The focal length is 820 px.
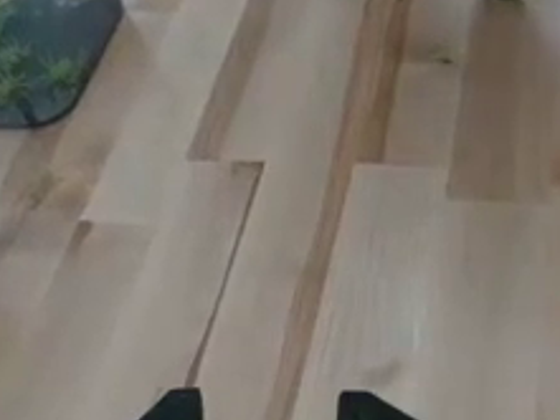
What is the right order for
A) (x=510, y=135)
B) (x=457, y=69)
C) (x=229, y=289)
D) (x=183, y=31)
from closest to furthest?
(x=229, y=289) < (x=510, y=135) < (x=457, y=69) < (x=183, y=31)

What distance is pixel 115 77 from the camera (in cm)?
48.2

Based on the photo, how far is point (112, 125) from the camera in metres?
0.452

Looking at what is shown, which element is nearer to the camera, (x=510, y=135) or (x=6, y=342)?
(x=6, y=342)

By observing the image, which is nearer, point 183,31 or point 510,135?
point 510,135

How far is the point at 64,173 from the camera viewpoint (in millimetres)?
434

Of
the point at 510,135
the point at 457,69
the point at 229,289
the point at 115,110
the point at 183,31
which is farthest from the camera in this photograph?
the point at 183,31

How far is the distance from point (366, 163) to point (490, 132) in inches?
2.29

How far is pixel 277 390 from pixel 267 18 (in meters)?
0.246

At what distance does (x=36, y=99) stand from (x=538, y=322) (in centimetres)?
28.8

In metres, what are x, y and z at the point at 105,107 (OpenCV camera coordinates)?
(-0.100, -0.058, 0.464)

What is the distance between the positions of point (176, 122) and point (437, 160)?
5.54 inches

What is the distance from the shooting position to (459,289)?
340 mm

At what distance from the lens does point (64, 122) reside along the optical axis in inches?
18.21

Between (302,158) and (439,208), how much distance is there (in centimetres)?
7.4

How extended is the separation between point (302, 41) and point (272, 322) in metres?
0.188

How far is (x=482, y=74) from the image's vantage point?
424mm

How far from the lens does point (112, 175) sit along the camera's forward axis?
425mm

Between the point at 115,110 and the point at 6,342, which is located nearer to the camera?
the point at 6,342

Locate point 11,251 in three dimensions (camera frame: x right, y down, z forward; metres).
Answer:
(-0.136, 0.021, 0.402)

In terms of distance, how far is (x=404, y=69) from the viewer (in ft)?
1.432

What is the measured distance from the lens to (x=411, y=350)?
32.6 cm

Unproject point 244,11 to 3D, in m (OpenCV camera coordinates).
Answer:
(-0.023, -0.117, 0.499)
